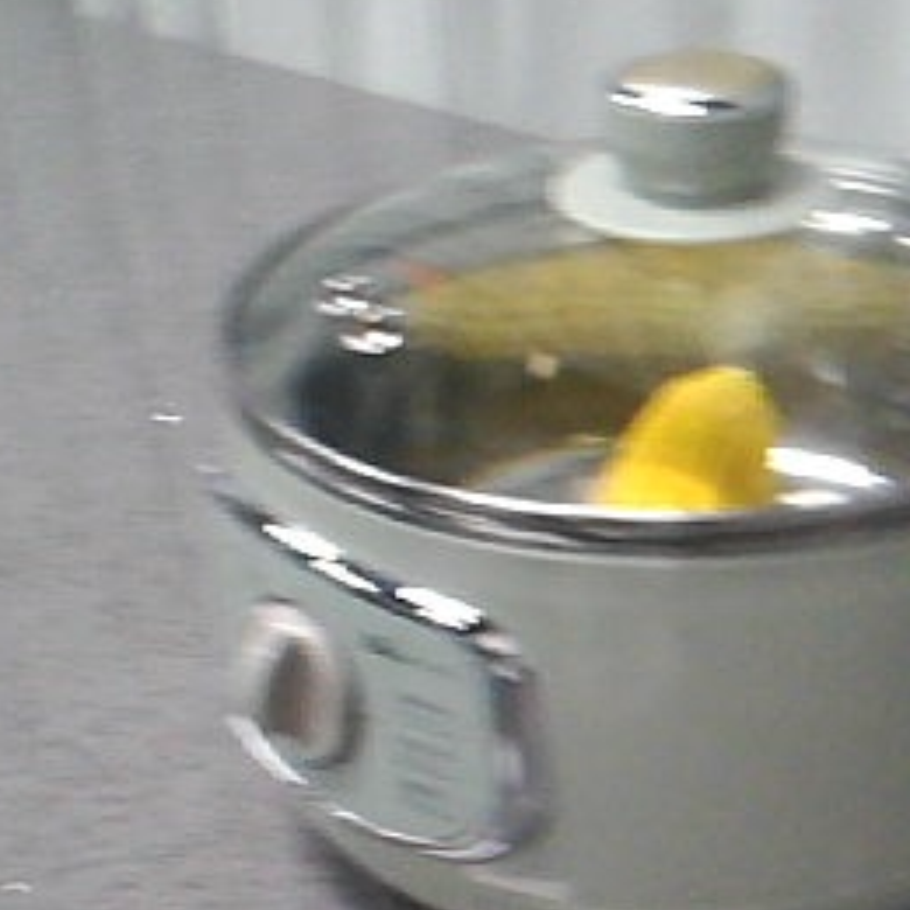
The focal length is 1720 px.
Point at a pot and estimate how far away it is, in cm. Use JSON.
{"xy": [747, 722], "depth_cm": 37.2}
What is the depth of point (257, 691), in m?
0.41
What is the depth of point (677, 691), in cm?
36.6
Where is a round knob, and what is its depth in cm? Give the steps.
Position in the image: (694, 117)
Endpoints: (607, 127), (782, 127)
Span in the image = 782 - 607 = 175 px
True span ≈ 4.2 cm
Distance = focal length · true span / span in the image = 1720 · 4.2 / 175 = 41.3 cm
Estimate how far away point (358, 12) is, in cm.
101.8
